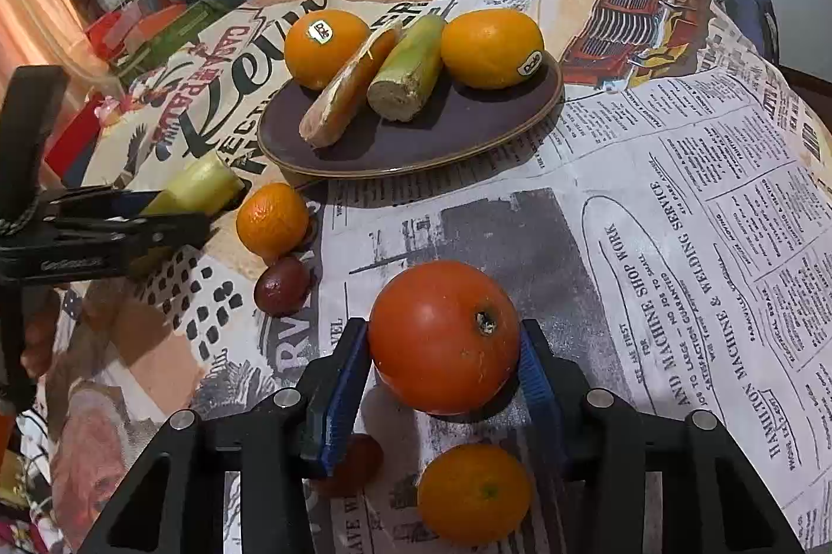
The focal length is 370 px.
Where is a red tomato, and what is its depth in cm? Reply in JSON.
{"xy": [442, 324], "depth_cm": 9.6}
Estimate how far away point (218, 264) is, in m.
0.177
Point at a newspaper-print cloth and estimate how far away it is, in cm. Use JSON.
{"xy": [672, 220], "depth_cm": 13.8}
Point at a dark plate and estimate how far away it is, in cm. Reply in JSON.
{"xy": [462, 122], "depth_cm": 19.7}
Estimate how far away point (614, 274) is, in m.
0.134
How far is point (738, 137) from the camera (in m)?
0.151
